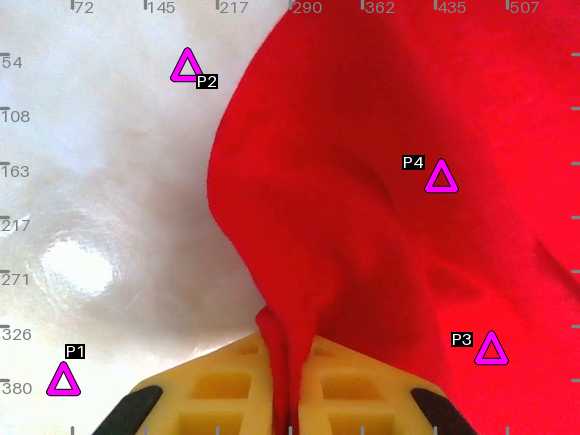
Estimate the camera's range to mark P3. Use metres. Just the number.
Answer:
0.115
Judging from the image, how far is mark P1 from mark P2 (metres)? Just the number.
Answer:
0.089
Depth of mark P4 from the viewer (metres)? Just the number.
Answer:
0.098
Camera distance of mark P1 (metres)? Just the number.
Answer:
0.096
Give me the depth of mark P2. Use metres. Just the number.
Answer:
0.084
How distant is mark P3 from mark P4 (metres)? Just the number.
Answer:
0.061
